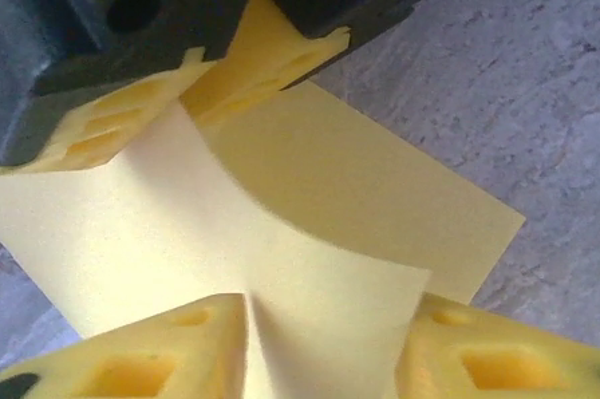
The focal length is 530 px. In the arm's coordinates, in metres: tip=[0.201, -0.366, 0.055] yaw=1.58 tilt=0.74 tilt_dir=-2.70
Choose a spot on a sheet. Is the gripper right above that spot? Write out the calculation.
Sheet: at (318, 189)
Where the gripper would land: (316, 321)
Gap right in the picture ≈ -0.011 m
Gap up in the picture ≈ 0.026 m
Picture right, in the arm's axes = (cos(yaw), sin(yaw)) = (cos(1.58), sin(1.58)) = (-0.009, 1.000)
Picture up, in the arm's axes = (-sin(yaw), cos(yaw)) = (-1.000, -0.009)
Move = gap right * picture right + gap up * picture up = -0.011 * (-0.009, 1.000) + 0.026 * (-1.000, -0.009) = (-0.026, -0.011) m
Goal = tip + move = (0.201, -0.366) + (-0.026, -0.011) = (0.175, -0.377) m
Length of the move = sqrt((-0.026)^2 + (-0.011)^2) = 0.028 m
Lined up (within 0.02 m)? 0.028 >= 0.02, so no
